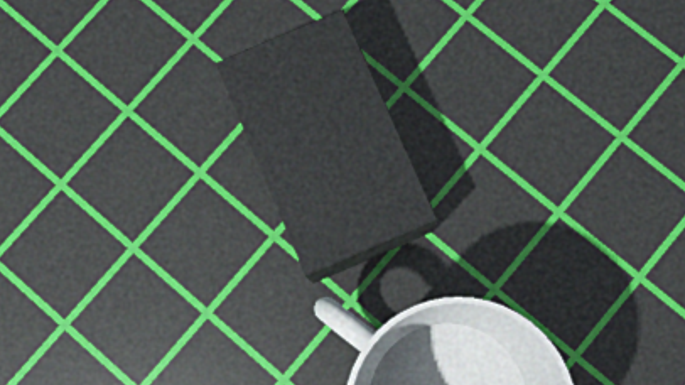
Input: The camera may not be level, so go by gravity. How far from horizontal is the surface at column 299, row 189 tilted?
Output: 0 degrees.
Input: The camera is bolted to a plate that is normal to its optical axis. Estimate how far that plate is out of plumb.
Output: 78 degrees.
